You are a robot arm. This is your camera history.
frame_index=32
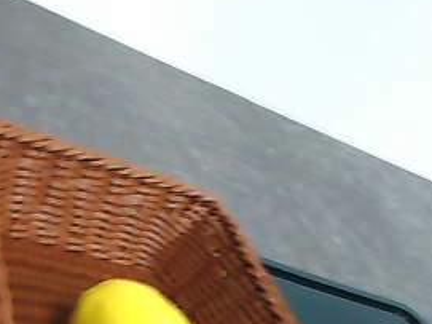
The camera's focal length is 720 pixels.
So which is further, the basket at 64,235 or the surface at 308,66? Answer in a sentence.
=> Of the basket at 64,235 and the surface at 308,66, the camera is farther from the surface at 308,66.
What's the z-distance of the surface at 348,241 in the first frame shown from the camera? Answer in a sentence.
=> The distance from the camera to the surface at 348,241 in the first frame shown is 74.3 centimetres.
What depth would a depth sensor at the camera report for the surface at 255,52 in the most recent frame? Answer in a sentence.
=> The surface at 255,52 in the most recent frame is at a depth of 90.6 centimetres.
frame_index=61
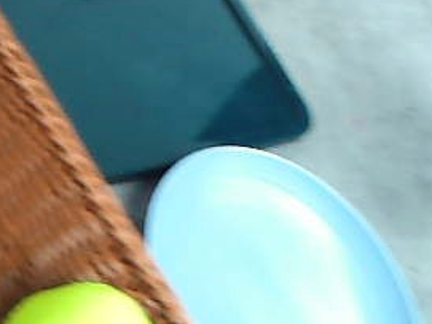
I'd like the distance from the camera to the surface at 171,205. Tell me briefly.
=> The surface at 171,205 sits 42.7 centimetres from the camera.
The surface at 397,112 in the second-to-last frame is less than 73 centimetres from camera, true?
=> no
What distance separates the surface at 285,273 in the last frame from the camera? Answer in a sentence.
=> The surface at 285,273 in the last frame is at a depth of 46.9 centimetres.
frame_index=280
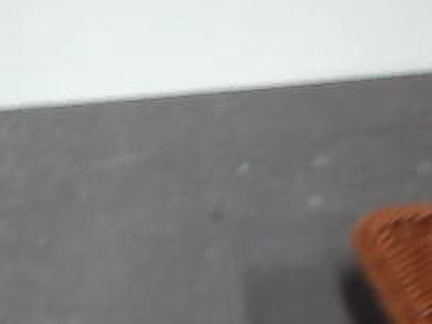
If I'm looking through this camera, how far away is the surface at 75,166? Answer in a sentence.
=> The surface at 75,166 appears at a camera distance of 64.3 centimetres.
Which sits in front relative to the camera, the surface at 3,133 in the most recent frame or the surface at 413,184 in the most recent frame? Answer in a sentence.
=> Between the surface at 413,184 in the most recent frame and the surface at 3,133 in the most recent frame, the nearer to the camera turns out to be the surface at 413,184 in the most recent frame.
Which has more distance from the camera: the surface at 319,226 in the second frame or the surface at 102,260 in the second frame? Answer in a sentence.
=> Between the surface at 102,260 in the second frame and the surface at 319,226 in the second frame, the greater distance from the camera belongs to the surface at 319,226 in the second frame.
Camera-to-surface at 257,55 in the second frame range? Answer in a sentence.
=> From where the picture was taken, the surface at 257,55 in the second frame is about 58.5 centimetres away.
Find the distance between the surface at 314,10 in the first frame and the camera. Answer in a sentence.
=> The distance from the camera to the surface at 314,10 in the first frame is 89.4 centimetres.
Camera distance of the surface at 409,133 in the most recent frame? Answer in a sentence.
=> From the lens, the surface at 409,133 in the most recent frame is about 66.3 centimetres away.
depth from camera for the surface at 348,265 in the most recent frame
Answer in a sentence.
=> Measured from the camera, the surface at 348,265 in the most recent frame is 48.3 centimetres away.
